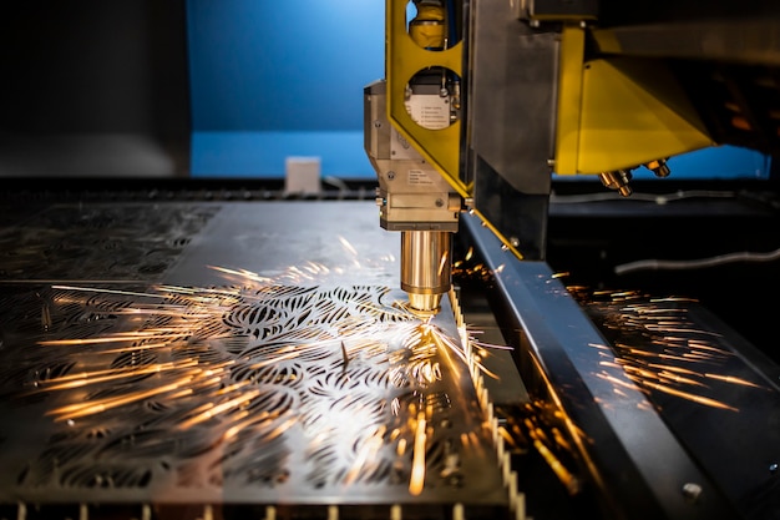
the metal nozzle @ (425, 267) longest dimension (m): 0.11
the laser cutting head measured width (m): 0.11
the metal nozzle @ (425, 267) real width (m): 0.07
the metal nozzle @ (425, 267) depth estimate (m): 1.63
